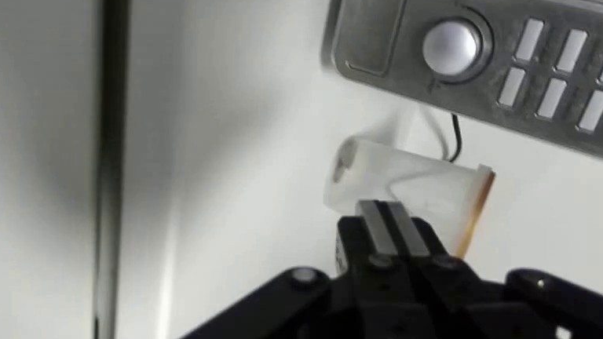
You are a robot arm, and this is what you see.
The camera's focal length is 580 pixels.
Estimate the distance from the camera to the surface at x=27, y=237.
0.367m
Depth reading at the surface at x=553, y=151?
0.707m
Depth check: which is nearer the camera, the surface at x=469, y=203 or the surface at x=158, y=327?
the surface at x=158, y=327
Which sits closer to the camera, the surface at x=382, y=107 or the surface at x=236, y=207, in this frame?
the surface at x=236, y=207
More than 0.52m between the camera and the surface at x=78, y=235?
no
